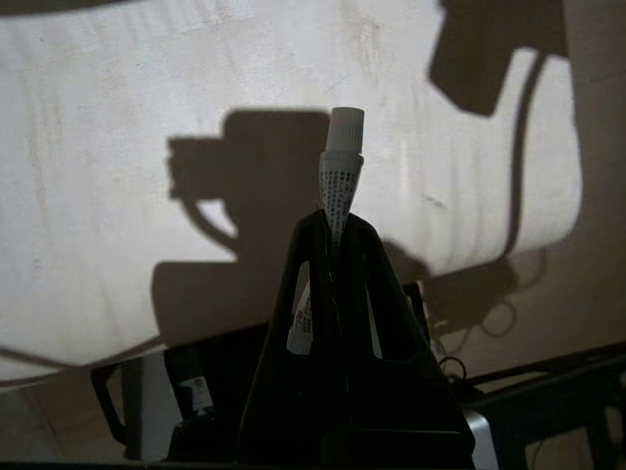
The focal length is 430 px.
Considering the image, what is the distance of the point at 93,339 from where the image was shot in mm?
175

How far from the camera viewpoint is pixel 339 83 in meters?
0.170

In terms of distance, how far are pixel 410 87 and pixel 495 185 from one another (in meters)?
0.057

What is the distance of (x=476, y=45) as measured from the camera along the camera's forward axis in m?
0.175

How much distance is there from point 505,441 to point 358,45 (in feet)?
0.922

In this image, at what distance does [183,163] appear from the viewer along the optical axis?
165 mm

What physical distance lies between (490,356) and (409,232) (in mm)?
930

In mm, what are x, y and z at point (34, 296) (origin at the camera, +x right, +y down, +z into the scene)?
(-112, 24, 164)

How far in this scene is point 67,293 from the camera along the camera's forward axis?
0.546ft

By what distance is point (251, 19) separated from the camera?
0.160 m

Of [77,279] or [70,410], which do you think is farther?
[70,410]

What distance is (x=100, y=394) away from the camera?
2.336ft

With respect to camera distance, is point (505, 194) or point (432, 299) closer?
point (505, 194)

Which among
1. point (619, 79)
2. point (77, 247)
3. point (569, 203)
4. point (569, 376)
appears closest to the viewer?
point (77, 247)

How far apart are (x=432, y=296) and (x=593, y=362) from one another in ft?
2.099

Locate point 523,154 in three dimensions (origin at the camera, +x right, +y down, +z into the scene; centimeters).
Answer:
(9.0, -3.5, 18.7)

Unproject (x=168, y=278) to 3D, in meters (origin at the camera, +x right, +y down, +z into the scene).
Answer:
(-0.060, 0.018, 0.172)

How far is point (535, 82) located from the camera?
181 mm

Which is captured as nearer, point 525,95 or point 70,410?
point 525,95

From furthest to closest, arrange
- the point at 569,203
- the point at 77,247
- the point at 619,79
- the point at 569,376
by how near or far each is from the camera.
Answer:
1. the point at 619,79
2. the point at 569,376
3. the point at 569,203
4. the point at 77,247

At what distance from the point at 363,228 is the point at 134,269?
0.334 ft

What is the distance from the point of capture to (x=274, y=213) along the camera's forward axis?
175 millimetres

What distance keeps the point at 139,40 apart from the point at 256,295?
11.0 centimetres
